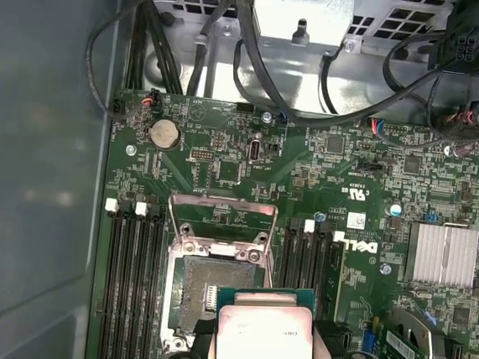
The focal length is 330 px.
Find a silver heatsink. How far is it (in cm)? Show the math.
Position in the image: (443, 252)
Edges: (409, 251), (475, 259)
Apparent size = √((475 − 409)² + (259 − 251)²) = 66 px
Physical size ≈ 4.6 cm
Depth = focal length × physical size ÷ apparent size = 330 × 4.6 ÷ 66 = 23.0 cm
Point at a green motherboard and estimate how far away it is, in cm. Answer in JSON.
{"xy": [367, 193], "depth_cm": 24.4}
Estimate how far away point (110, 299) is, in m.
0.241
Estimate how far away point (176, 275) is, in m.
0.241
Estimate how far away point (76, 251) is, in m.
0.217
